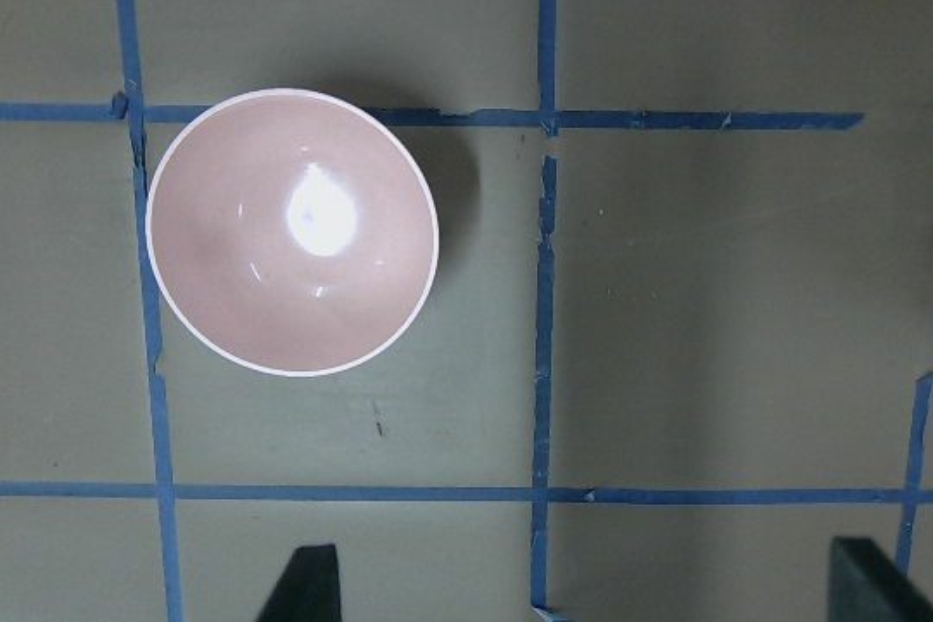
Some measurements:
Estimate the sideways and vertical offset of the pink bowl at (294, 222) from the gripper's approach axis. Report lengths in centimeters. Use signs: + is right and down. [-14.4, -5.6]
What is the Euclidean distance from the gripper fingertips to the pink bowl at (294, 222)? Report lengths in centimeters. 35.5
